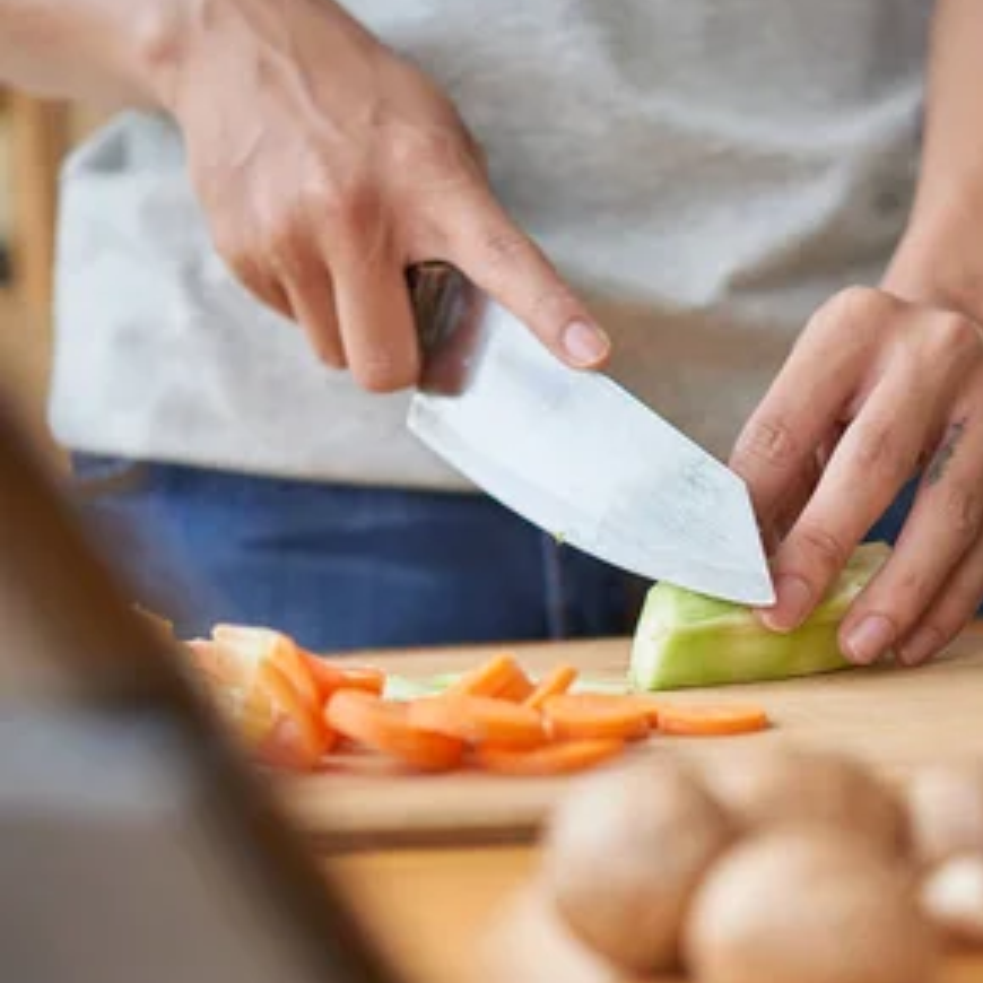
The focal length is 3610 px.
What depth would a depth sensor at the camera report for the surface at 245,571? Answer in a sentence.
Its depth is about 1.302 metres.
Ranking the green vegetable slice at 740,635 and the surface at 137,733 by distance from the camera, which comes out farther? Tell me briefly.
The green vegetable slice at 740,635.
Is distance camera to the kitchen knife smaller than 0.6 metres? Reply YES or NO.
NO
Ranking the surface at 272,940 and the surface at 347,259 by distance from the camera, which comes out farther? Answer in a sentence.
The more distant is the surface at 347,259.
